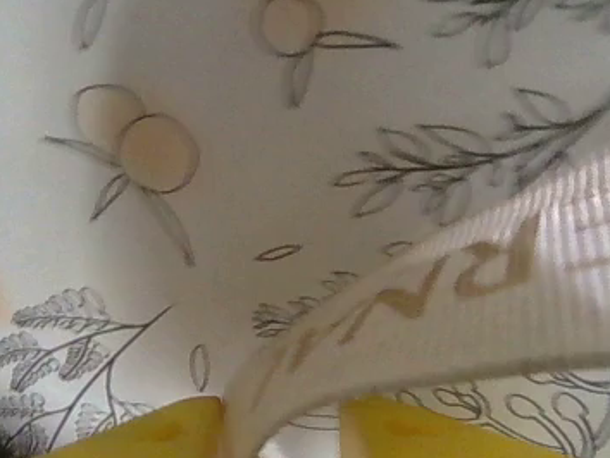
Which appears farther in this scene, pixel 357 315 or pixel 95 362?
pixel 95 362

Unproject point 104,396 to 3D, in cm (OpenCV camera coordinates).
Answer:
(-3.2, 2.7, 10.9)

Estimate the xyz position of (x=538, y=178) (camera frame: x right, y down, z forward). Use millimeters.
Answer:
(22, -5, 63)

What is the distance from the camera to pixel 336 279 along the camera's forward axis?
0.078 meters

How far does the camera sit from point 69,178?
0.078 metres

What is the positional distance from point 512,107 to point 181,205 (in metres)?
0.038

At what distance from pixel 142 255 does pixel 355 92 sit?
0.037 m

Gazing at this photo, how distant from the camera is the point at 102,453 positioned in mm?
75

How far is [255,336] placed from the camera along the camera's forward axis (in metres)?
0.089

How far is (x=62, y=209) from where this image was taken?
0.269ft

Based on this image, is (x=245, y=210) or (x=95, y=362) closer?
(x=245, y=210)

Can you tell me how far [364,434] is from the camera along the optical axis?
7.9 centimetres

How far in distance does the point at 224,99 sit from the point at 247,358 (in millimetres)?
41

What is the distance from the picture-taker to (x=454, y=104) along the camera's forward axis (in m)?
0.060

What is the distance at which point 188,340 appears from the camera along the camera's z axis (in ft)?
0.306

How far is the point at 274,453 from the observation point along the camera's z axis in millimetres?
107

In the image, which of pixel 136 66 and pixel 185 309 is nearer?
pixel 136 66

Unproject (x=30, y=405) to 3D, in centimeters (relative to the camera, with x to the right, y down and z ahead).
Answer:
(-4.8, 3.1, 11.8)

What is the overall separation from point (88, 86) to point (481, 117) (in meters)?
0.039
